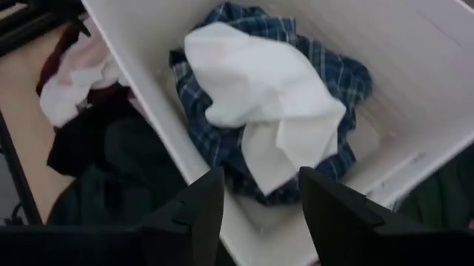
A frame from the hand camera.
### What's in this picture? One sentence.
A gripper is above a white bin holding a white cloth on top of a dark blue plaid one, with more dark and pale fabric lying outside the bin.

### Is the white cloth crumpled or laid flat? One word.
Crumpled

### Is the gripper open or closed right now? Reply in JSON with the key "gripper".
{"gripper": "open"}

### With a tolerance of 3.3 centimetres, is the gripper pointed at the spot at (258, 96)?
yes

